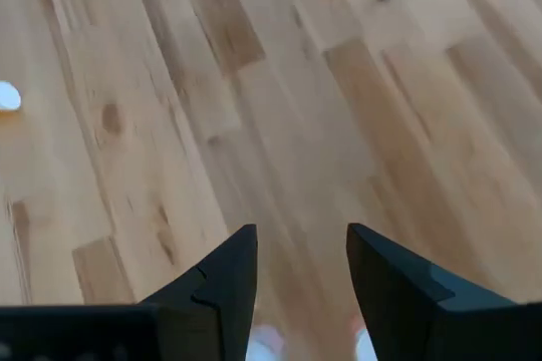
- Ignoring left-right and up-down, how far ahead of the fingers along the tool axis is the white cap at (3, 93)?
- 8.2 inches
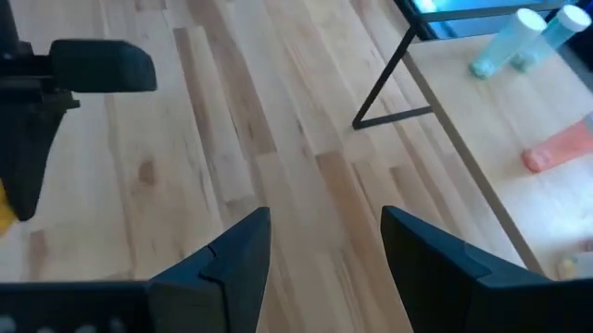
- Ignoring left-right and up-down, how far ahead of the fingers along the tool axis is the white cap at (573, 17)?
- 7.7 inches
